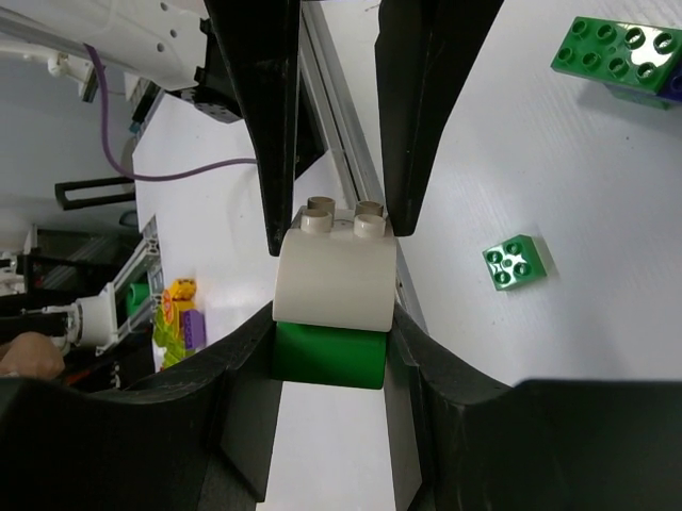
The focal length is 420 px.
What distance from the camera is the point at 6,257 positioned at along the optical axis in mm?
2078

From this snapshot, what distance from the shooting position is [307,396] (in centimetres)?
47.4

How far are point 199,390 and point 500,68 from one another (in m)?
0.341

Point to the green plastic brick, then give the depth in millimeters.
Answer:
[328,357], 114 millimeters

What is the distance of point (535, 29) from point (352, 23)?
0.715 ft

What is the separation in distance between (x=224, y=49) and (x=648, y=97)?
256 millimetres

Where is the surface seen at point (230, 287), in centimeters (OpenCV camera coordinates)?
(-17.6, 5.2, 61.5)

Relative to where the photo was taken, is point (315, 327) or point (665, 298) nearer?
point (315, 327)

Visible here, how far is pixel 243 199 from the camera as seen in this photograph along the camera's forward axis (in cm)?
60.2

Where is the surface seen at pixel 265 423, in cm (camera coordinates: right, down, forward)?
(-2.2, 4.5, 10.9)

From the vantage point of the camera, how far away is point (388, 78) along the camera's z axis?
119mm

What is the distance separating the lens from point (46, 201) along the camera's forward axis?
227.5 centimetres

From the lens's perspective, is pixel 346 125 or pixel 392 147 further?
pixel 346 125

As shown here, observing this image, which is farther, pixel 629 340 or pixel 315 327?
pixel 629 340

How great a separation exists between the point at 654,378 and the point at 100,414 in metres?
0.297

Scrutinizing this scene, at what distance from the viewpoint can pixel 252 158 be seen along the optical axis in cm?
58.6

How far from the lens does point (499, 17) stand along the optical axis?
331mm

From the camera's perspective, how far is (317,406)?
460mm
